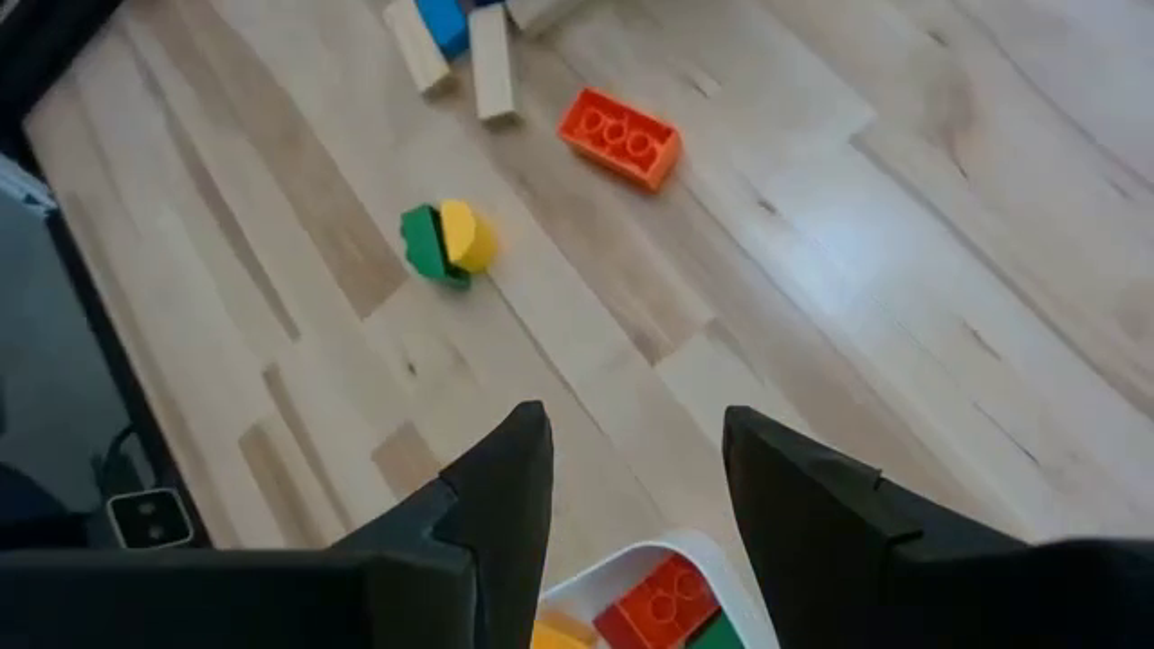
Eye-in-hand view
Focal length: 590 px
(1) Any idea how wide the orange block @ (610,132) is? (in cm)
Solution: 3.5 cm
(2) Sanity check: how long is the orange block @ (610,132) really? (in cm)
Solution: 6.9 cm
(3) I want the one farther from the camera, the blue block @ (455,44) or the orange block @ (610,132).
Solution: the blue block
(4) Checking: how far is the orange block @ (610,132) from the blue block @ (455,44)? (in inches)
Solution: 5.4 in
